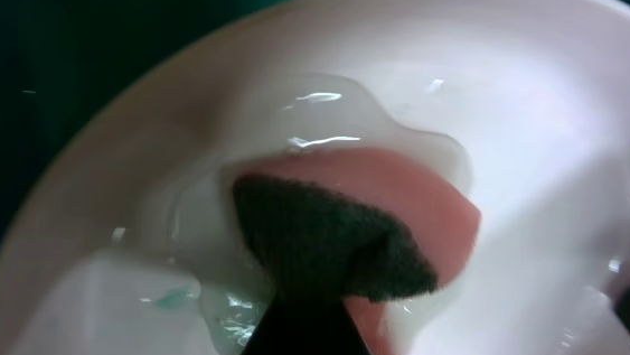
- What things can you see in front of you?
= I can see a two-tone sponge, a white dish with clear liquid on it, and a dark gripper tip.
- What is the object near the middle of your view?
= It is a sponge with a pinkish-orange side and a dark green scrubbing side.
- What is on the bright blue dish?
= The dish is white, not blue; a sponge and some liquid are on it.
- I need to know: is the point at (563,165) nearer the camera than the point at (64,111) is? Return a boolean.
= false
- how far away is the sponge at (394,220) from the camera in this shot
Answer in cm. Leave out the unit.
= 9.3
- depth of the point at (97,207)
Answer in cm. Leave out the unit.
= 8.2
